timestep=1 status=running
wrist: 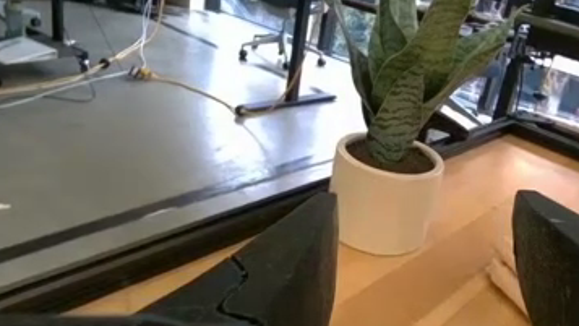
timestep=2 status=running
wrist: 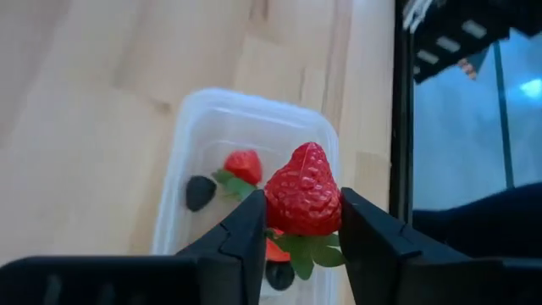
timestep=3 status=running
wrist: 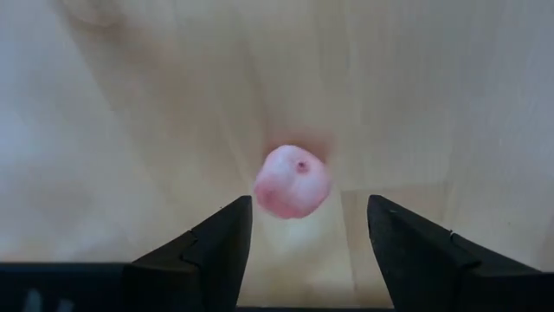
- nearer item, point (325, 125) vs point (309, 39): point (309, 39)
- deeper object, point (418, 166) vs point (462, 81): point (418, 166)
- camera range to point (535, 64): 0.1 m
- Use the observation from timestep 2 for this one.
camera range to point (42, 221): 0.2 m
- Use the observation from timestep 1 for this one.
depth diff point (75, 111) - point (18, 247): 1.1 m
